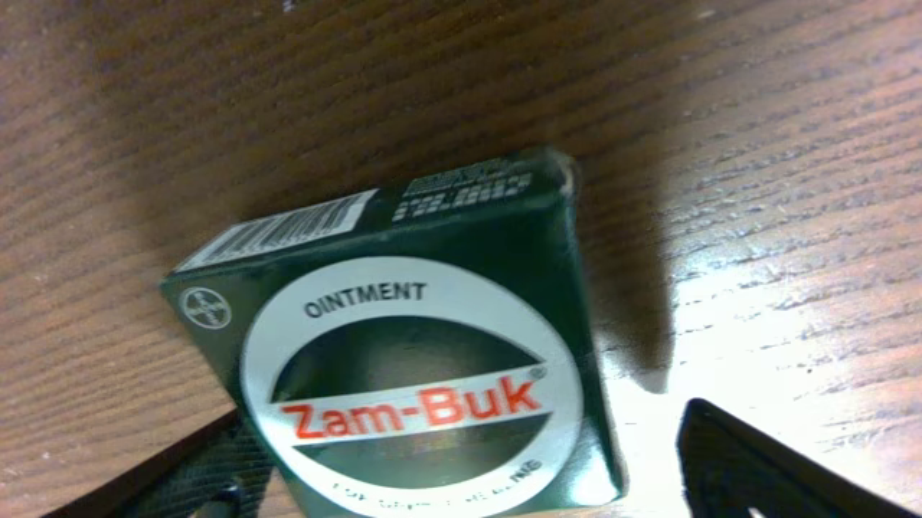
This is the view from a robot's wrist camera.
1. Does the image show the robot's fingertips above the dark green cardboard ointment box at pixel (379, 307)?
No
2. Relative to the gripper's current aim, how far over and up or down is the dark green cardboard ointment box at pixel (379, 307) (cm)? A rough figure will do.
Left by 1 centimeter, up by 4 centimeters
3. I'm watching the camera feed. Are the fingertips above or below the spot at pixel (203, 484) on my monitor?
Above
